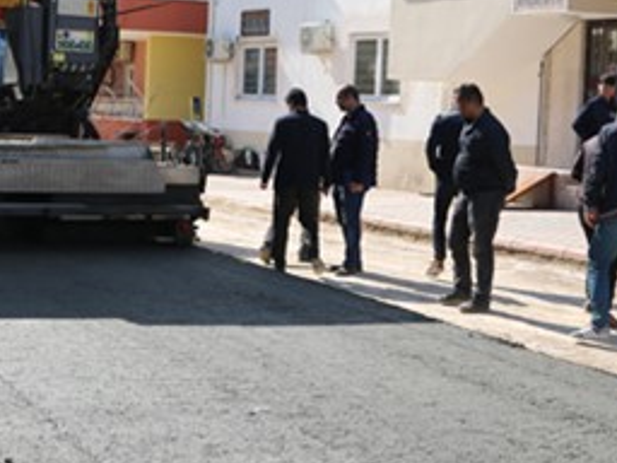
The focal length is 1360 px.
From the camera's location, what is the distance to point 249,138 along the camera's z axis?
103 ft

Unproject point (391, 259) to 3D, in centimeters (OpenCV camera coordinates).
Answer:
(87, 29, 1477)

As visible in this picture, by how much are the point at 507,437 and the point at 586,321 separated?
13.6 ft

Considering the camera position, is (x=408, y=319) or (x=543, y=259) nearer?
(x=408, y=319)

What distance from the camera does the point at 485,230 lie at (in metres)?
10.7

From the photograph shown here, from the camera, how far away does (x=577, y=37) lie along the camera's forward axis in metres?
21.7

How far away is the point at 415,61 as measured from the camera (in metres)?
23.5

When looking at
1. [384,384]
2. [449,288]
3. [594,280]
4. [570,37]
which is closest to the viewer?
[384,384]

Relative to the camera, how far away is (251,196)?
22.6 metres

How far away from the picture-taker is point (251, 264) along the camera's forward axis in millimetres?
12672

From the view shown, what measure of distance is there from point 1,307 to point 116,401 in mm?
2737

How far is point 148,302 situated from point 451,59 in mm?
13645

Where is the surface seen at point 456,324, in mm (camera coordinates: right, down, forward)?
(1045, 655, 10022)

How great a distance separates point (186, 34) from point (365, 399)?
94.8 feet

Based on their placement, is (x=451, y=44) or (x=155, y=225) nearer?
(x=155, y=225)

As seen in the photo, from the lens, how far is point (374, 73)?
27.1 meters

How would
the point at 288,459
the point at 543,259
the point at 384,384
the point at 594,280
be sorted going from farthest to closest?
the point at 543,259 > the point at 594,280 > the point at 384,384 > the point at 288,459

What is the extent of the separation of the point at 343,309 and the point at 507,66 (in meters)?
12.8

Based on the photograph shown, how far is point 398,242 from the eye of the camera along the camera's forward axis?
17095 millimetres

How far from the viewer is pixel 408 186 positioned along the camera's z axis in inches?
974

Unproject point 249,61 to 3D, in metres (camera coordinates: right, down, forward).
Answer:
(-1.37, -3.97, 31.75)

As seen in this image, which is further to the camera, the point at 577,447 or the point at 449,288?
the point at 449,288

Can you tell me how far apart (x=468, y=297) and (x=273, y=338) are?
109 inches
